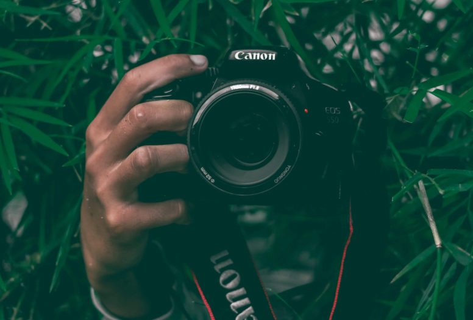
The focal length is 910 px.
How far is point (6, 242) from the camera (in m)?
0.641
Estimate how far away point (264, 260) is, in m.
0.635
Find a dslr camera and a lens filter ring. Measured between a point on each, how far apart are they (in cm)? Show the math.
Dslr camera: pixel (259, 132), depth ≈ 55.6 cm
Lens filter ring: pixel (245, 138), depth ≈ 55.8 cm
Difference in the image plane ≈ 1.0 cm
Depth difference = 55.8 − 55.6 = 0.2 cm
Total distance = √(difference in the image plane² + depth difference²) = √(1.0² + 0.2²) = 1.0 cm
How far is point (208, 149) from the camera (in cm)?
55.0
